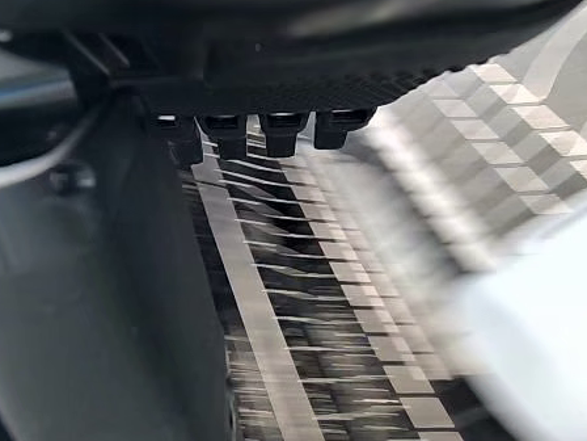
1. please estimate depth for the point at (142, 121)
approximately 5.9 centimetres
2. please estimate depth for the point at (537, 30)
approximately 5.8 centimetres
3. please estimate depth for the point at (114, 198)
approximately 4.8 centimetres
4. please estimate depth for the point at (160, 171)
approximately 6.2 centimetres
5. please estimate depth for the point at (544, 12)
approximately 5.5 centimetres
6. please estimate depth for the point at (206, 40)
approximately 5.0 centimetres
